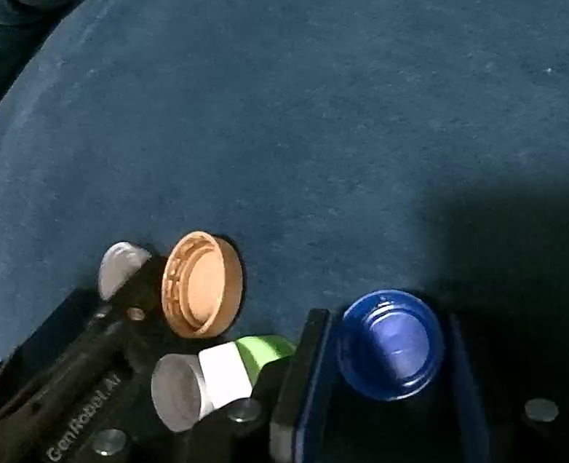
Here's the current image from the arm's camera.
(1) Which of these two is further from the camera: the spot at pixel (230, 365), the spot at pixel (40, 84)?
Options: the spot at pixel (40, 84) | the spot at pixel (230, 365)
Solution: the spot at pixel (40, 84)
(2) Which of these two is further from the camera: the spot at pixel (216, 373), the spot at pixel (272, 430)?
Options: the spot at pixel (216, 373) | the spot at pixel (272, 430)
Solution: the spot at pixel (216, 373)
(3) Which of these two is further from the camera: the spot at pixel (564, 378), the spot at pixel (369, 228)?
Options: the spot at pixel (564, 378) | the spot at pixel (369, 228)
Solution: the spot at pixel (369, 228)
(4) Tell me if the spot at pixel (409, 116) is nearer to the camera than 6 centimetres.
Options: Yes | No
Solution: No
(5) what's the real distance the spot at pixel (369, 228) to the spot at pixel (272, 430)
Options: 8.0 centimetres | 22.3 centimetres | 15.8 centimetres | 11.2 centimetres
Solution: 8.0 centimetres
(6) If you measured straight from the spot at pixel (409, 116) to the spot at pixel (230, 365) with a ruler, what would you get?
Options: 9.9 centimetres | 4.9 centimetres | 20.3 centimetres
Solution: 9.9 centimetres
